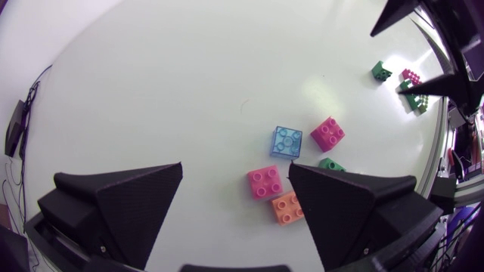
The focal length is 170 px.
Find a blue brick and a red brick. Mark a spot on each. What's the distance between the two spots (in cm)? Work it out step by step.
Blue brick: at (287, 141), depth ≈ 18.3 cm
Red brick: at (265, 182), depth ≈ 16.7 cm
Gap in the image plane ≈ 4.8 cm
Depth gap = 18.3 − 16.7 = 1.6 cm
Total distance = √(gap in the image plane² + depth gap²) = √(4.8² + 1.6²) = 5.1 cm
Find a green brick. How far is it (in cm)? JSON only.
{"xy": [331, 163], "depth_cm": 16.8}
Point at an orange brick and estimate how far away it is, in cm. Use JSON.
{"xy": [287, 208], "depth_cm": 15.6}
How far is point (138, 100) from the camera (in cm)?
23.0
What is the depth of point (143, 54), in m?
0.27
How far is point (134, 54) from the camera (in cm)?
26.8
